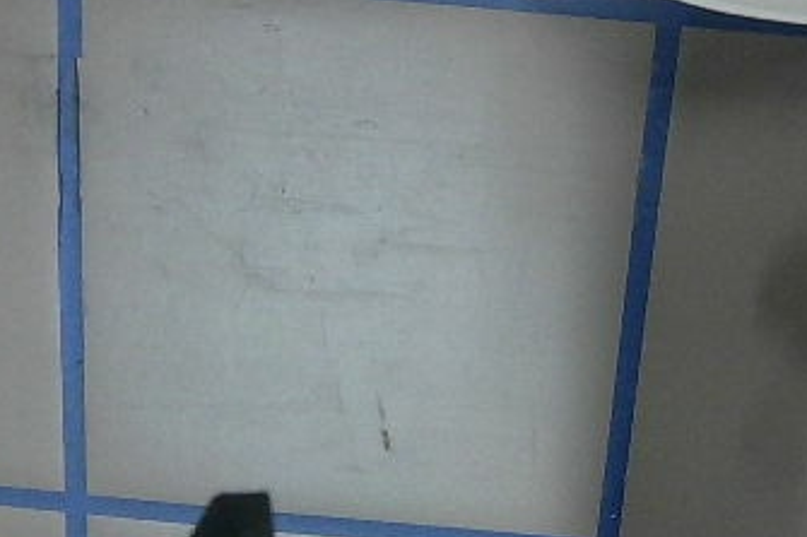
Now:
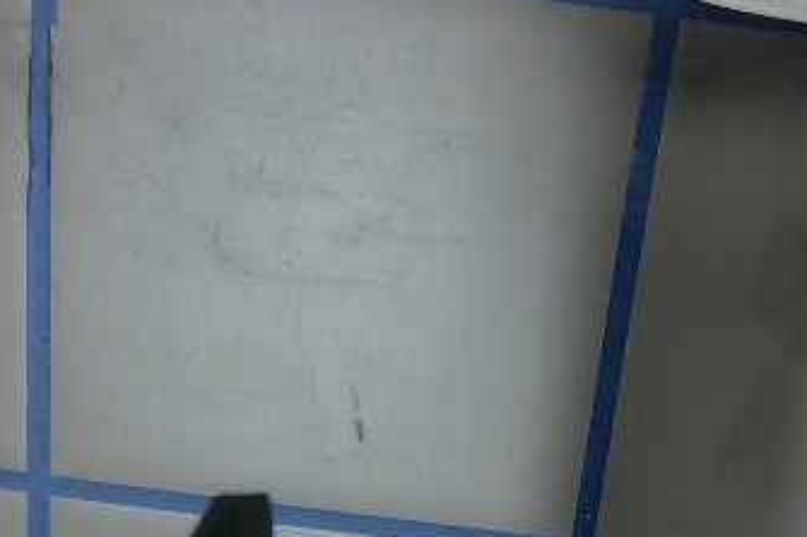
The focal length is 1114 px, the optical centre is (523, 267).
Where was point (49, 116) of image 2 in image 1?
[77, 145]
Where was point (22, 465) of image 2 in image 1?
[60, 486]
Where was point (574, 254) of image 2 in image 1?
[588, 258]
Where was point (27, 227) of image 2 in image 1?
[59, 253]
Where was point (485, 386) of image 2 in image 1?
[507, 391]
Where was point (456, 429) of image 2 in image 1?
[480, 435]
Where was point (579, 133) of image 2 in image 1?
[589, 141]
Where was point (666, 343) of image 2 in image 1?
[681, 342]
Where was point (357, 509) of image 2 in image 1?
[386, 516]
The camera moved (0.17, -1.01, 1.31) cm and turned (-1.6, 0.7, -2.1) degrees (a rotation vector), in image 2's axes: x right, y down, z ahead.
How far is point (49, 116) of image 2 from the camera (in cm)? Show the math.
Match in image 1: (77, 145)
Lens distortion: small
With the camera's turn undone = (77, 145) rotated by (1.6, -0.7, 2.1) degrees = (65, 96)
Disparity in y = 96 − 116 = -20 px
Pixels from centre = 96 − 267 = -171 px
Depth = (focal length × move down − pixels from centre × move ahead) ÷ disparity = (1114 × (-1.01) − (-171) × 1.31) ÷ (-20) = (-1125.14 − (-224.01)) ÷ (-20) = -901.13 ÷ (-20) = 45.1 cm
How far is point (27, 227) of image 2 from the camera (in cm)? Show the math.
Match in image 1: (59, 253)
Lens distortion: small
With the camera's turn undone = (59, 253) rotated by (1.6, -0.7, 2.1) degrees = (44, 204)
Disparity in y = 204 − 227 = -23 px
Pixels from centre = 204 − 267 = -63 px
Depth = (focal length × move down − pixels from centre × move ahead) ÷ disparity = (1114 × (-1.01) − (-63) × 1.31) ÷ (-23) = (-1125.14 − (-82.53)) ÷ (-23) = -1042.61 ÷ (-23) = 45.3 cm
